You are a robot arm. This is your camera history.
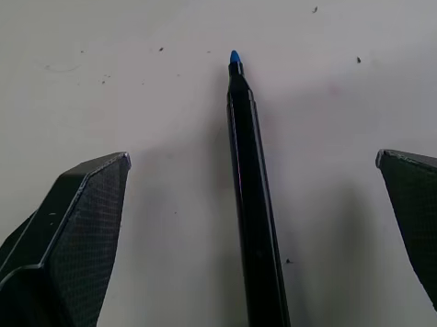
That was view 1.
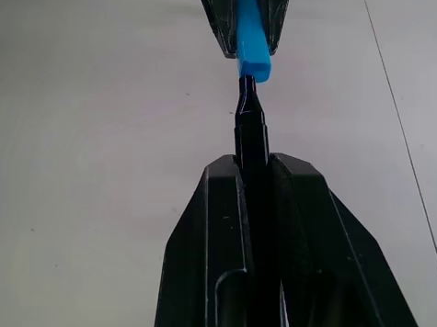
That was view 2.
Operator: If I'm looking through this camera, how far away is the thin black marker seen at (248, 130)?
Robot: About 96 mm from the camera.
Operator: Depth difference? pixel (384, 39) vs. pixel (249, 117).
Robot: It's 250 mm farther away.
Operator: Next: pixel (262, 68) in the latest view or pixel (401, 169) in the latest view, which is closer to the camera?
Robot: It looks like pixel (262, 68) in the latest view is nearer.
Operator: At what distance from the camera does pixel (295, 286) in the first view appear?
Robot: I'd estimate 100 mm.
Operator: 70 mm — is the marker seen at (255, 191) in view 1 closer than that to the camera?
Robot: no
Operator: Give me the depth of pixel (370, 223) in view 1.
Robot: It's about 104 mm away.
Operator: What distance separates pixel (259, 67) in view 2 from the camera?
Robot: It's roughly 108 mm from the lens.
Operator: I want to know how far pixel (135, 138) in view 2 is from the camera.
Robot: 234 mm or so.
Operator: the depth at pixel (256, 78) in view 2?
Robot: Somewhere near 111 mm.
